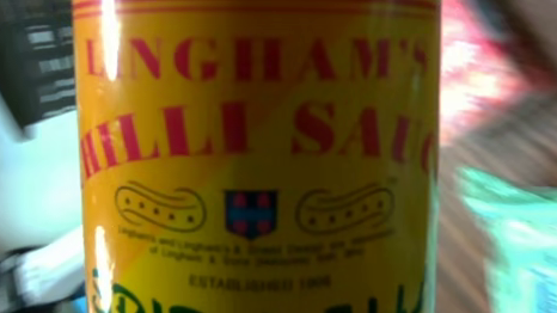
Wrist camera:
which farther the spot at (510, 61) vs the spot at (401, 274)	The spot at (510, 61)
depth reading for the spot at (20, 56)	393 mm
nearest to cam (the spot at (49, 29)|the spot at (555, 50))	The spot at (555, 50)
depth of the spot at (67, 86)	451 mm
